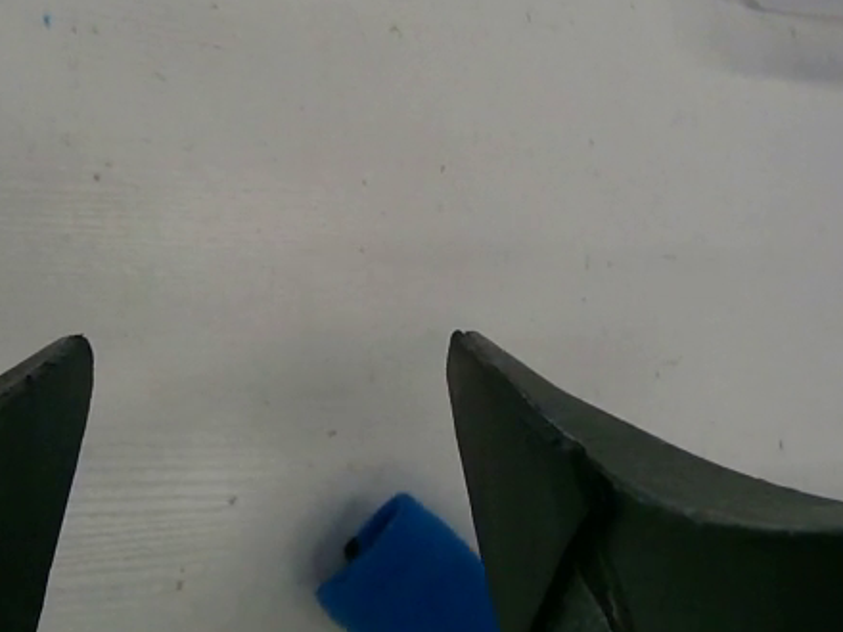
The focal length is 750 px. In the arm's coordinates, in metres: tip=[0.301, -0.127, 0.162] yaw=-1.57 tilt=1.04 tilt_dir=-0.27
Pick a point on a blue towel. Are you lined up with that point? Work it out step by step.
Blue towel: pixel (409, 592)
Where the gripper would land, going straight down: (123, 334)
Error right in the picture: about 0.103 m
Error up in the picture: about -0.096 m
Picture right, in the arm's axes = (cos(yaw), sin(yaw)) = (cos(-1.57), sin(-1.57)) = (0.001, -1.000)
Picture up, in the arm's axes = (-sin(yaw), cos(yaw)) = (1.000, 0.001)
Move = error right * picture right + error up * picture up = 0.103 * (0.001, -1.000) + (-0.096) * (1.000, 0.001) = (-0.096, -0.103) m
Goal = tip + move = (0.301, -0.127) + (-0.096, -0.103) = (0.205, -0.230) m
Length of the move = sqrt((-0.096)^2 + (-0.103)^2) = 0.141 m
Lined up (within 0.02 m)? 0.141 >= 0.02, so no
